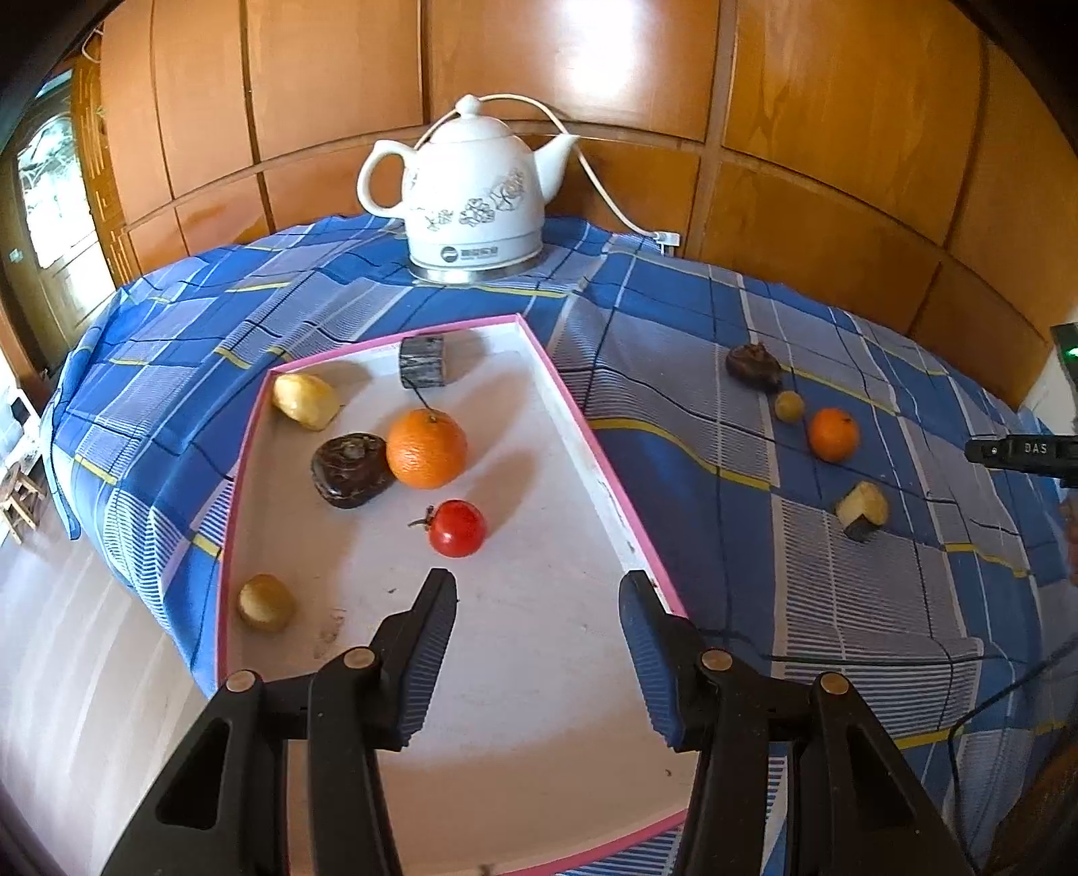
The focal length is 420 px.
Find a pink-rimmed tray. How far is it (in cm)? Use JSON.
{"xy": [537, 765], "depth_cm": 13.2}
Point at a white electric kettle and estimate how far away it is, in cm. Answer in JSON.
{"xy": [477, 193], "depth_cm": 31.8}
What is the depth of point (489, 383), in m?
0.27
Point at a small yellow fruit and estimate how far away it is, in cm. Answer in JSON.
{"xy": [308, 399], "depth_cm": 23.2}
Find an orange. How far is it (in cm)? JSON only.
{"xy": [424, 442], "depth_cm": 19.4}
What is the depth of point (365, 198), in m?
0.35
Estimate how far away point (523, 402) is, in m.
0.26
